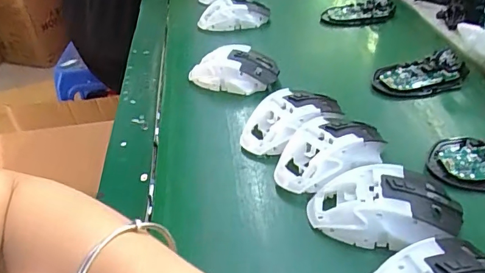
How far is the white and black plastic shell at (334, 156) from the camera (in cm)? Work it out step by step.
Opposite edges: (274, 180), (379, 132)
Physical size ≈ 10.6 cm
Size in the image = √((379 - 274)² + (180 - 132)²) = 115 px
Focal length ≈ 450 px
Depth = focal length · physical size / size in the image = 450 · 10.6 / 115 = 41.5 cm
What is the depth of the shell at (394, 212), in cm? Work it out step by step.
Opposite edges: (307, 203), (462, 217)
Physical size ≈ 12.3 cm
Size in the image = √((462 - 307)² + (217 - 203)²) = 156 px
Depth = focal length · physical size / size in the image = 450 · 12.3 / 156 = 35.5 cm
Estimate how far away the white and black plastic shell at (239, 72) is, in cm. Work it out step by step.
Opposite edges: (193, 67), (277, 79)
Physical size ≈ 10.7 cm
Size in the image = √((277 - 193)² + (79 - 67)²) = 85 px
Depth = focal length · physical size / size in the image = 450 · 10.7 / 85 = 56.6 cm
